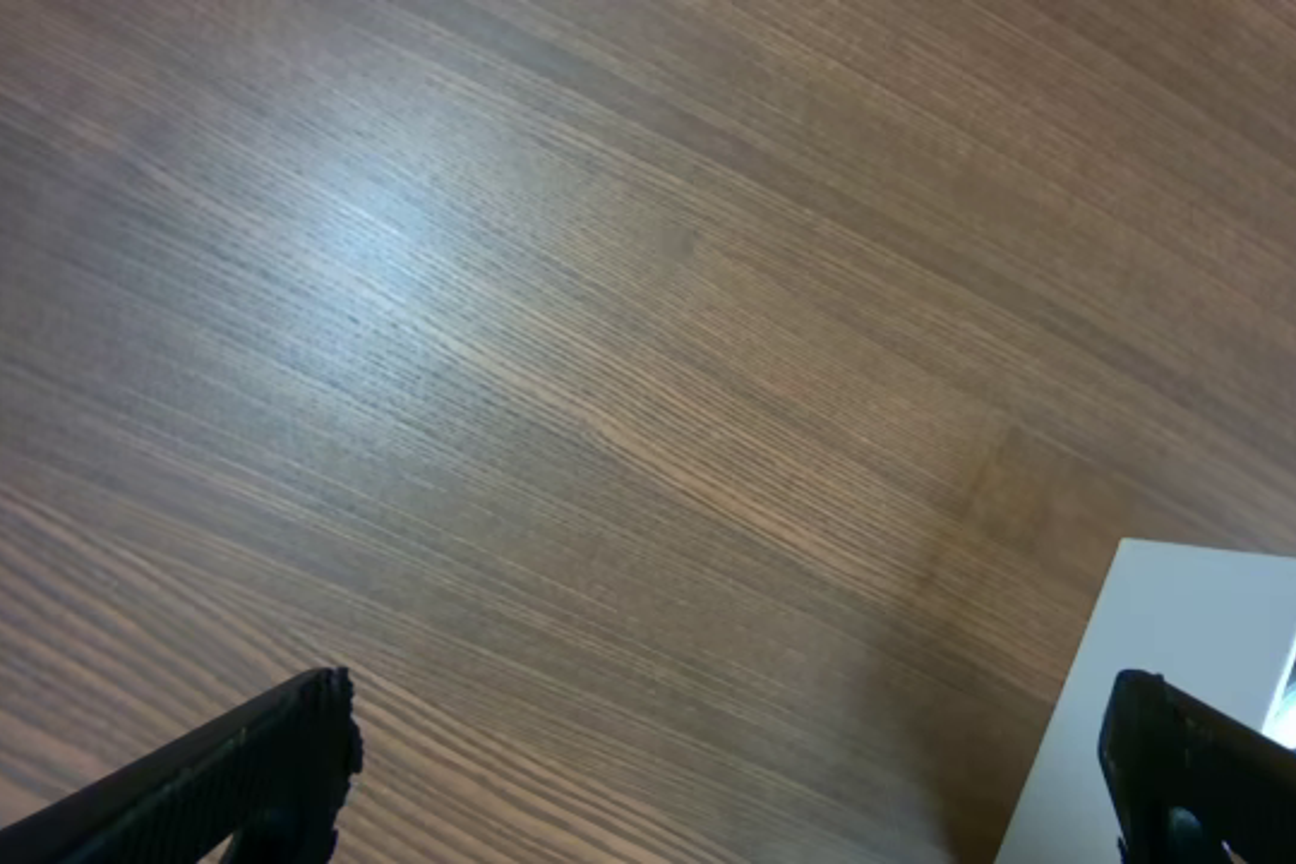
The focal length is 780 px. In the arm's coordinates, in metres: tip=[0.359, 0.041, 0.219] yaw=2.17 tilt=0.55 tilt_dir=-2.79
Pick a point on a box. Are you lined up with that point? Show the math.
Box: at (1208, 615)
Going straight down, the gripper lands at: (647, 556)
Offset right in the image ≈ 0.204 m
Offset up in the image ≈ -0.017 m
Image right, in the arm's axes = (cos(yaw), sin(yaw)) = (cos(2.17), sin(2.17)) = (-0.564, 0.826)
Image up, in the arm's axes = (-sin(yaw), cos(yaw)) = (-0.826, -0.564)
Move = offset right · image right + offset up · image up = 0.204 · (-0.564, 0.826) + (-0.017) · (-0.826, -0.564) = (-0.101, 0.178) m
Target = tip + move = (0.359, 0.041) + (-0.101, 0.178) = (0.258, 0.219) m
Distance to move = √((-0.101)² + 0.178²) = 0.205 m
Lined up (within 0.02 m)? 0.205 ≥ 0.02, so no
